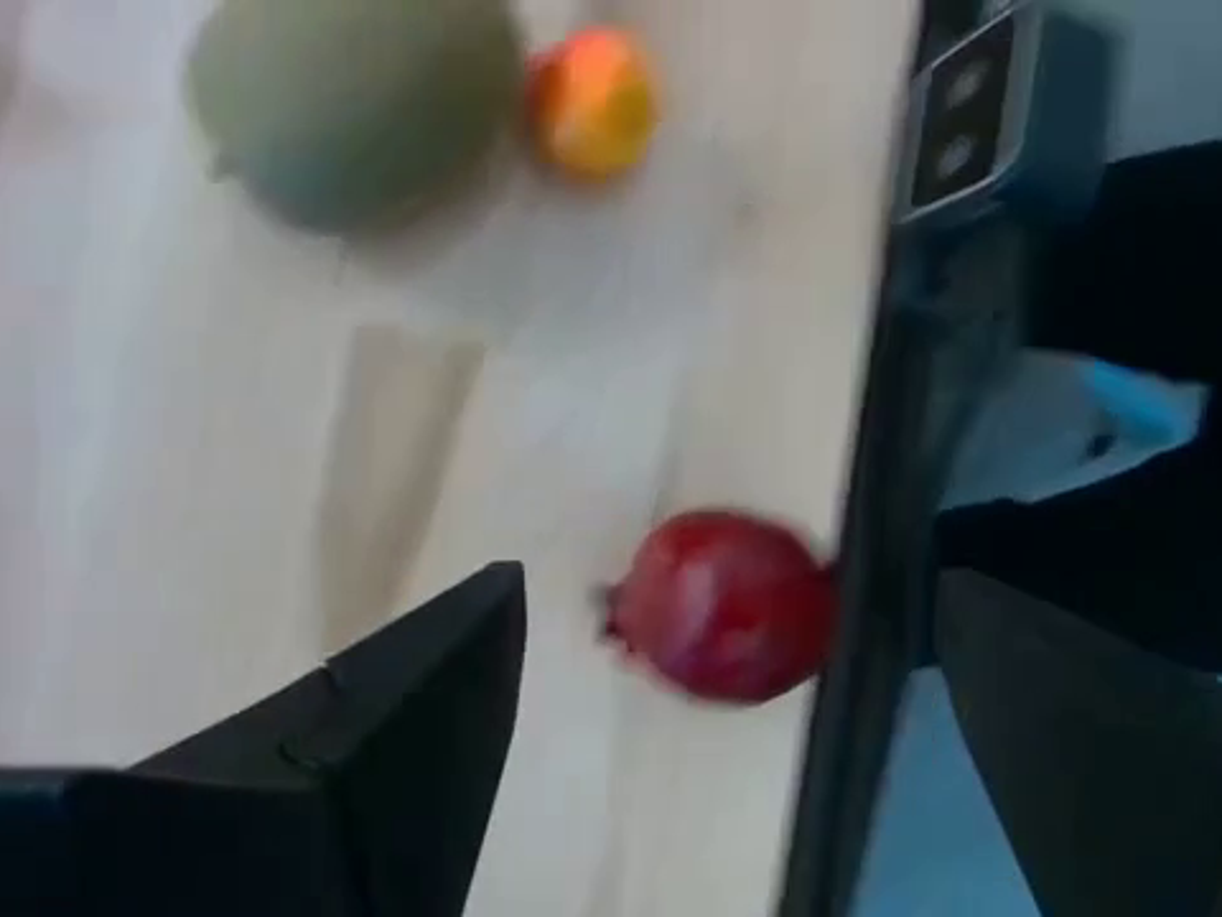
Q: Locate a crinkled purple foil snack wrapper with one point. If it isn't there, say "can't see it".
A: can't see it
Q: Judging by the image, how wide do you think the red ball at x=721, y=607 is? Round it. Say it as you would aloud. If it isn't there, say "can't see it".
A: five centimetres
